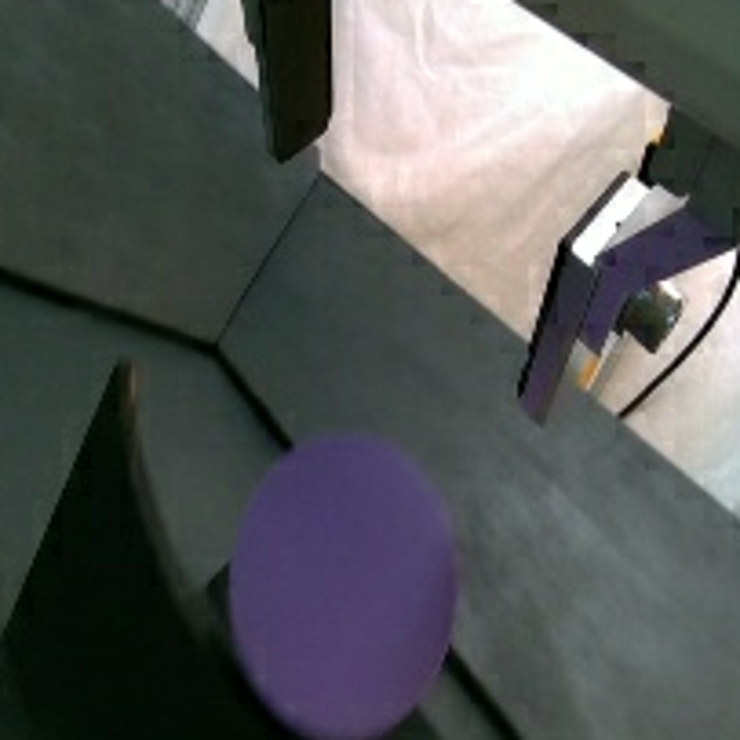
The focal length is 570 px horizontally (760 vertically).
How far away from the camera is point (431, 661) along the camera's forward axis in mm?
119

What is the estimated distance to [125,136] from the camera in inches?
16.12

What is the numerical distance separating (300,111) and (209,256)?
1.100ft

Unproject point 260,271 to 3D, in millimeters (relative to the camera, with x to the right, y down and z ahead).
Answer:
(-99, -67, 519)

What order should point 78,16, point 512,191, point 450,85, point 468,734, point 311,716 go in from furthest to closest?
point 450,85 > point 512,191 > point 78,16 > point 468,734 > point 311,716

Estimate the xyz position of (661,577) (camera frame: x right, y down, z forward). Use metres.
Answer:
(0.183, 0.098, 0.357)

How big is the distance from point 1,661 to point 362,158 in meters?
0.583

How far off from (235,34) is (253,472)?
2.214ft

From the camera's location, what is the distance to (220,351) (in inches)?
18.33

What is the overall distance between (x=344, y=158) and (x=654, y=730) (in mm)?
548

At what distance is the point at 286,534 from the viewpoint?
126mm

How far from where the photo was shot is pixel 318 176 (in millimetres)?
610

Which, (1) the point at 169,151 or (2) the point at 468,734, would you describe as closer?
(2) the point at 468,734

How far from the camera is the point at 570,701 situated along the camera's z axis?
31.6 centimetres

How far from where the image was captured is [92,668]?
15.0 centimetres

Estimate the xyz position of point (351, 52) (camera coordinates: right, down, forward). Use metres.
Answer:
(-0.023, -0.301, 0.715)

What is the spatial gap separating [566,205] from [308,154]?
266 millimetres

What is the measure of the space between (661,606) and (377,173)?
0.459 m

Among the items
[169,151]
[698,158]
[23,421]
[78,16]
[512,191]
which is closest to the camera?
[698,158]

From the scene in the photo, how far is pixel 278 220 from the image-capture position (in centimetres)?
54.7

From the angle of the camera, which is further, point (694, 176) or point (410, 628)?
point (410, 628)

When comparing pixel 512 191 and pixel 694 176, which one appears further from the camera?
pixel 512 191

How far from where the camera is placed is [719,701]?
1.038 ft
